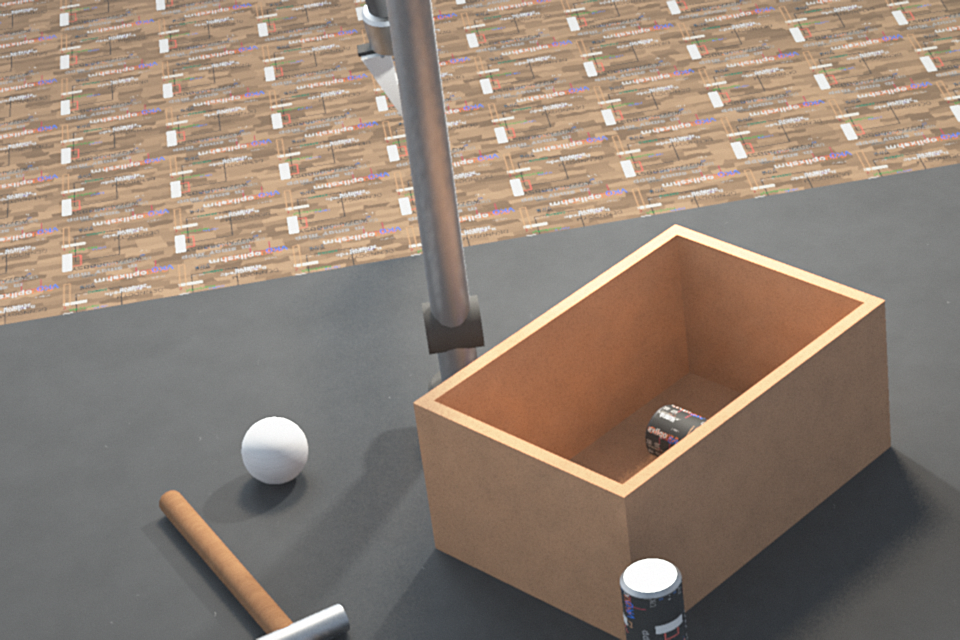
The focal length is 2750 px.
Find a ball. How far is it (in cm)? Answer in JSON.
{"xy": [274, 450], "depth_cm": 272.7}
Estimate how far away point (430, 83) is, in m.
2.539
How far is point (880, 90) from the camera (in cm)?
501.8
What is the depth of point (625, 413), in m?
2.788
